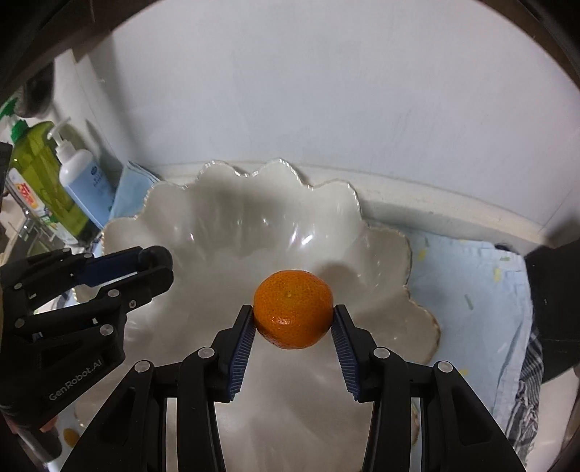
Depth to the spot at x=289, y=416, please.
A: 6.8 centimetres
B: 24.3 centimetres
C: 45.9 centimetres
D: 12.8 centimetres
D
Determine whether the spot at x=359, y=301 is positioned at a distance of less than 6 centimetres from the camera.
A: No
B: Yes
A
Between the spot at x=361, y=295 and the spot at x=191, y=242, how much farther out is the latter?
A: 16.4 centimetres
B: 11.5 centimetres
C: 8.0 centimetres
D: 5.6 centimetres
D
